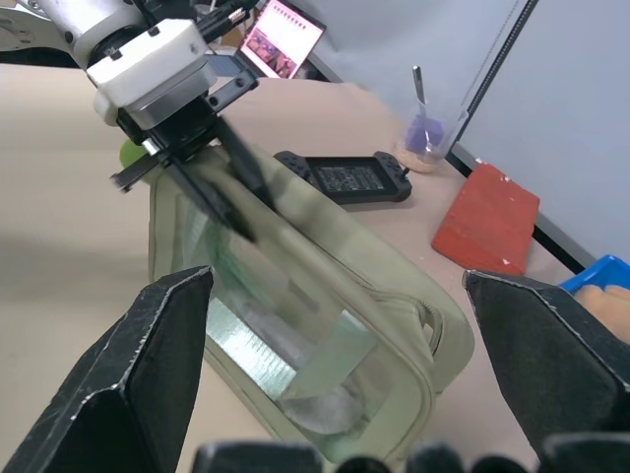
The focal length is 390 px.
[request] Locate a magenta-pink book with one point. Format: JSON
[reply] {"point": null}
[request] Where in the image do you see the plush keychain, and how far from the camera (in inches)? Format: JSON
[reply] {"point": null, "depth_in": null}
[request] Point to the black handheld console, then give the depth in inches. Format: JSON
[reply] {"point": [345, 177], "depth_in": 21.7}
